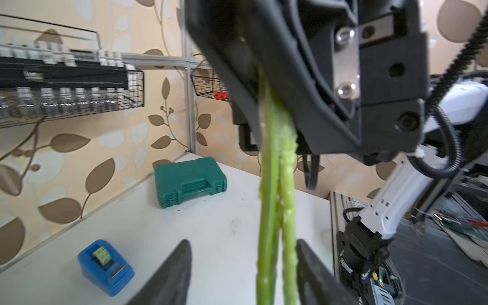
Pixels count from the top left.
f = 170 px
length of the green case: 23.9 centimeters
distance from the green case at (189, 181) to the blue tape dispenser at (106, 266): 29.9 centimeters
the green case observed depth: 61.5 centimeters
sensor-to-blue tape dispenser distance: 37.1 centimeters
